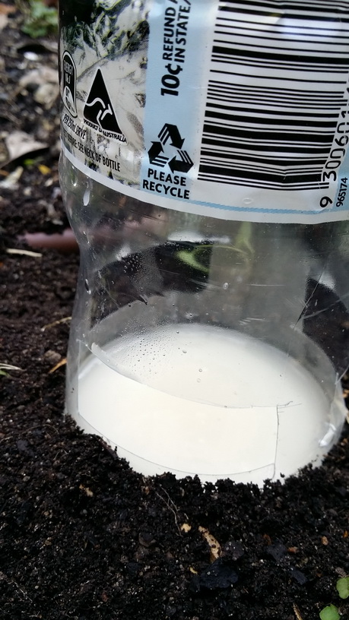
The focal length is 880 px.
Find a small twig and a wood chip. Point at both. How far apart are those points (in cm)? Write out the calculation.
Small twig: pixel (169, 507), depth: about 19.6 cm
Wood chip: pixel (210, 543), depth: about 19.3 cm
Difference in the image plane: about 1.2 cm
Depth difference = 19.6 - 19.3 = 0.3 cm
Distance = sqrt(difference in the image plane^2 + depth difference^2) = sqrt(1.2^2 + 0.3^2) = 1.2 cm
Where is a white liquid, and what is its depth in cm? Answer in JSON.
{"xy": [203, 404], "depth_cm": 20.9}
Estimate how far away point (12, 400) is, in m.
0.223
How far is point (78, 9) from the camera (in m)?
0.181
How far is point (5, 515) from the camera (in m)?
0.194
